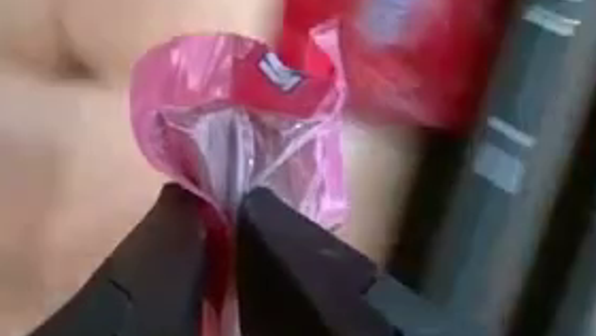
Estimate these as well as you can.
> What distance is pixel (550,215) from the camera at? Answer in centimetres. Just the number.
19.3
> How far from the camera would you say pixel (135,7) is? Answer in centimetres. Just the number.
12.3
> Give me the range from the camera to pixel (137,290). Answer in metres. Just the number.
0.070
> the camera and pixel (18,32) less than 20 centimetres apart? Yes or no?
Yes.
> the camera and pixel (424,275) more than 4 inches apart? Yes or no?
Yes.
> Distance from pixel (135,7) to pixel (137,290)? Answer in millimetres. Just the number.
69
